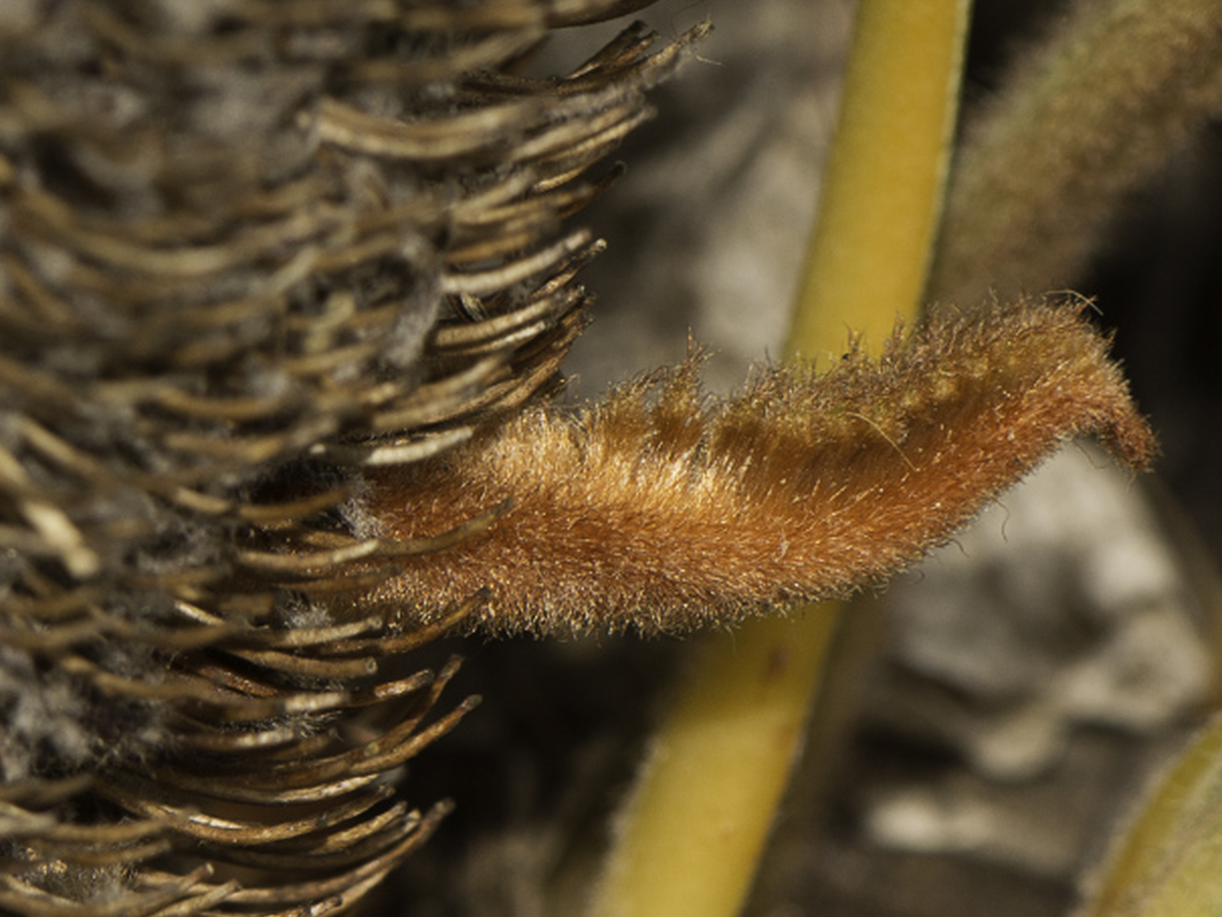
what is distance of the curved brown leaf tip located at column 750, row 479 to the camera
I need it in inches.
4.9 in, roughly.

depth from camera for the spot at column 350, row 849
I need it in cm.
Close to 13.3 cm.

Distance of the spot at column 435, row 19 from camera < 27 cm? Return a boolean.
True

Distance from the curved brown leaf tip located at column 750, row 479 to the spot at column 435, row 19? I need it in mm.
About 24 mm.

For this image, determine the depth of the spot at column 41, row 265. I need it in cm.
Roughly 11.0 cm from the viewpoint.

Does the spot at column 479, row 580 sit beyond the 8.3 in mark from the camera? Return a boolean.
False

